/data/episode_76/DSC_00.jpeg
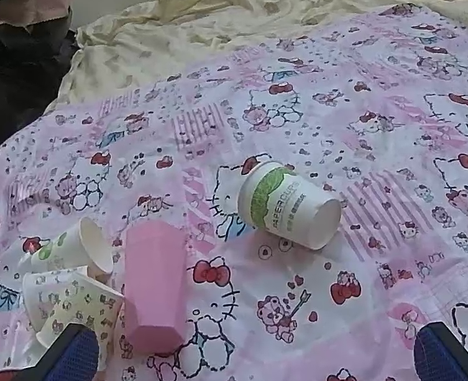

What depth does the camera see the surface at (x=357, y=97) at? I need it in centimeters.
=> 54.9 cm
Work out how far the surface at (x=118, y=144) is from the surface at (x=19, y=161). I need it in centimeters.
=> 21.7 cm
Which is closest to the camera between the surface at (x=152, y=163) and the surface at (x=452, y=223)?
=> the surface at (x=452, y=223)
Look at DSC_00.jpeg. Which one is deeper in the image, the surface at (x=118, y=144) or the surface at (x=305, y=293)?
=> the surface at (x=118, y=144)
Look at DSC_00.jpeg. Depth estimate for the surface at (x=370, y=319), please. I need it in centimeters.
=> 28.1 cm
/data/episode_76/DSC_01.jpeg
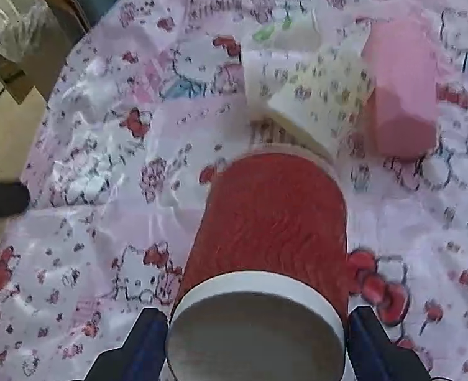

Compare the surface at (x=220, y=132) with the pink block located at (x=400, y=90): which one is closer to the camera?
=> the pink block located at (x=400, y=90)
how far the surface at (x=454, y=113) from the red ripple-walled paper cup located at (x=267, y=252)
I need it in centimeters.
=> 27.6 cm
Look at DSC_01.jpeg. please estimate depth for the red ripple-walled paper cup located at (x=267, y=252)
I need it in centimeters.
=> 11.0 cm
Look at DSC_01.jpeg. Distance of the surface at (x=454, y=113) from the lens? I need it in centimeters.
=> 29.4 cm
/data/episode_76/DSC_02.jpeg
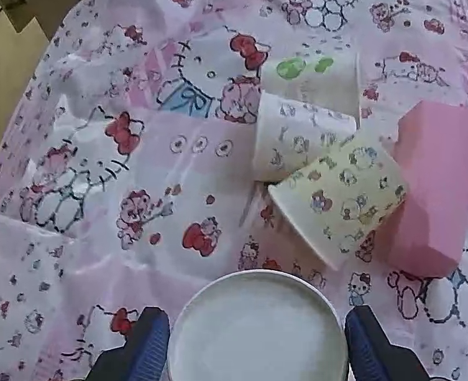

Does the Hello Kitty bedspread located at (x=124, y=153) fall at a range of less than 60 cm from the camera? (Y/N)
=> Y
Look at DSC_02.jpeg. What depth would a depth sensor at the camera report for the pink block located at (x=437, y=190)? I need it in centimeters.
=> 22.2 cm
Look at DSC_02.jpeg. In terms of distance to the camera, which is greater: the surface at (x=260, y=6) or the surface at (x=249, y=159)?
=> the surface at (x=260, y=6)
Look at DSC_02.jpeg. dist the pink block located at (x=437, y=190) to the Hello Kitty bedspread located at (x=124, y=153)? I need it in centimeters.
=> 26.3 cm
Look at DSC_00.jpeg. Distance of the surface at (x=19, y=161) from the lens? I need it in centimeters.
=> 66.3 cm
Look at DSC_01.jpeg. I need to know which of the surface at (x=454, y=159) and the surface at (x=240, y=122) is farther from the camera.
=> the surface at (x=240, y=122)
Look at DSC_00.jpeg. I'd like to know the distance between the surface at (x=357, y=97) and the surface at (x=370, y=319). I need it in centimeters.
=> 37.2 cm
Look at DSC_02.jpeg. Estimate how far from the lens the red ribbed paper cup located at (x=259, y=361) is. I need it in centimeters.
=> 10.9 cm
